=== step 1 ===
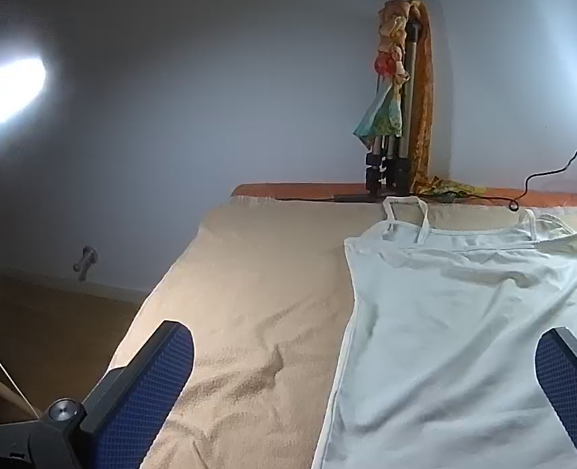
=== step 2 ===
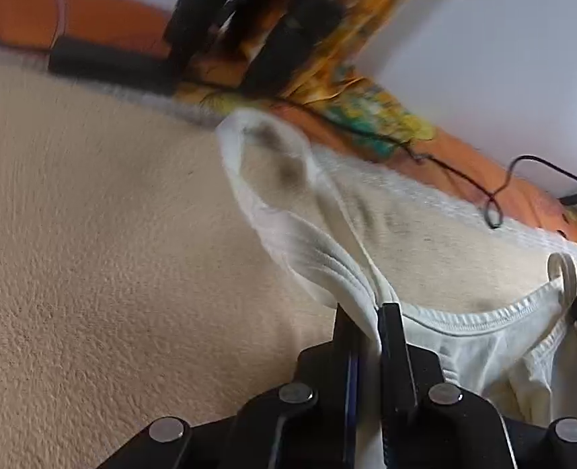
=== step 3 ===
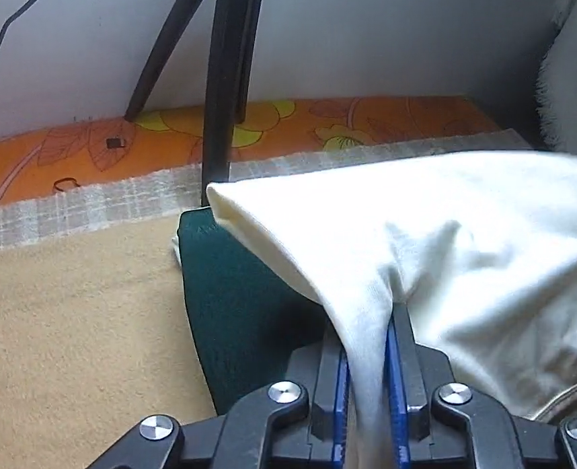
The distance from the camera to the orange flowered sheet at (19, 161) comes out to 247 mm.
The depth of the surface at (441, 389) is 77 mm.
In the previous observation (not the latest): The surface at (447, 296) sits 212 mm from the camera.
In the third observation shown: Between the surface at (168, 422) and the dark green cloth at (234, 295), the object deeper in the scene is the dark green cloth at (234, 295).
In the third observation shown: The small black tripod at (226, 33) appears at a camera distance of 205 mm.
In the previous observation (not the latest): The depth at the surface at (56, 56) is 155 mm.
